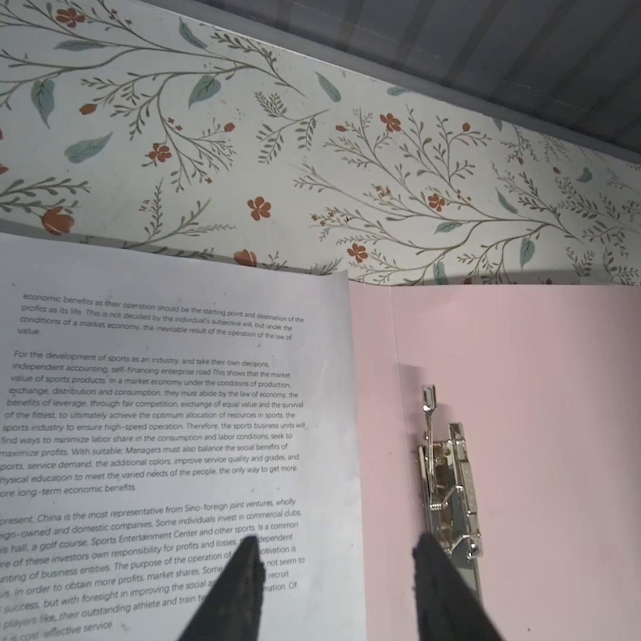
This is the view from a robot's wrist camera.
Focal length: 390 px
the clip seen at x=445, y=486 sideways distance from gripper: 0.068 metres right
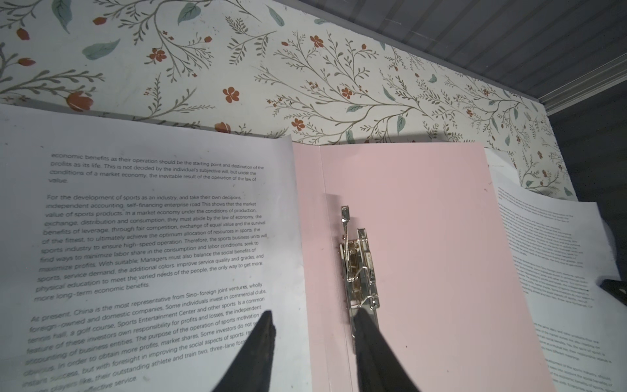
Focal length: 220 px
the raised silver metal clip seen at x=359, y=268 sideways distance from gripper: 0.047 metres right
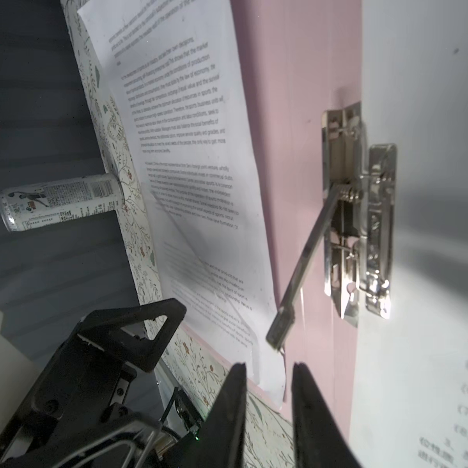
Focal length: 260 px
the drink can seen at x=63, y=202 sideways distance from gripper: 0.292 metres left
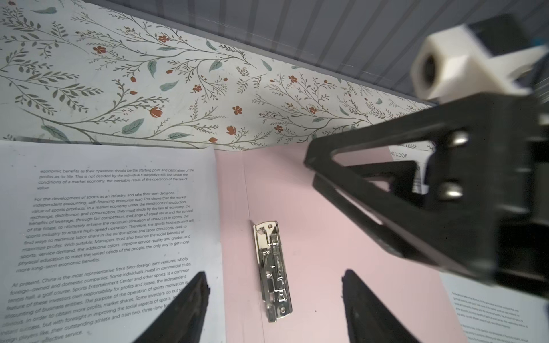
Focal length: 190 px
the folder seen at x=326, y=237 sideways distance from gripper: 0.077 metres right
